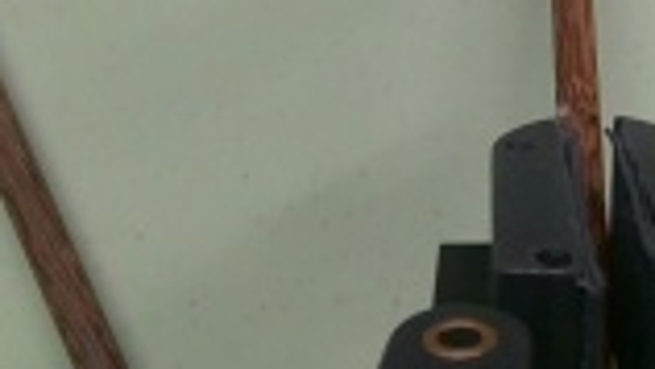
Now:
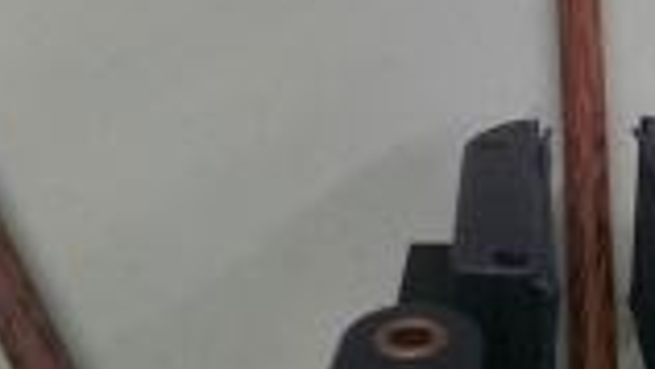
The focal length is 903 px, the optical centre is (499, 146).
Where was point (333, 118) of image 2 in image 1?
[380, 181]
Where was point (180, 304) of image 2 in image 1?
[235, 338]
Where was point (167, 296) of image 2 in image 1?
[224, 330]
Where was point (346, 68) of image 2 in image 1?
[393, 137]
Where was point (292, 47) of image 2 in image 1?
[345, 115]
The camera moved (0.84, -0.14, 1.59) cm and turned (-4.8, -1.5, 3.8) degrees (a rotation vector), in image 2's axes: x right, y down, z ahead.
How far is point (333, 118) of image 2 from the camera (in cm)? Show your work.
Match in image 1: (380, 181)
Lens distortion: small
With the camera's turn undone = (380, 181) rotated by (4.8, 1.5, -3.8) degrees = (404, 112)
Disparity in x = 404 - 333 = 71 px
Pixels from centre = 404 - 499 = -95 px
Depth = (focal length × move right - pixels from centre × move ahead) / disparity = (903 × 0.84 - (-95) × 1.59) / 71 = (758.52 - (-151.05)) / 71 = 909.57 / 71 = 12.8 cm
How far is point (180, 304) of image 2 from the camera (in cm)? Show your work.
Match in image 1: (235, 338)
Lens distortion: small
With the camera's turn undone = (235, 338) rotated by (4.8, 1.5, -3.8) degrees = (275, 275)
Disparity in x = 275 - 180 = 95 px
Pixels from centre = 275 - 499 = -224 px
Depth = (focal length × move right - pixels from centre × move ahead) / disparity = (903 × 0.84 - (-224) × 1.59) / 95 = (758.52 - (-356.16)) / 95 = 1114.68 / 95 = 11.7 cm
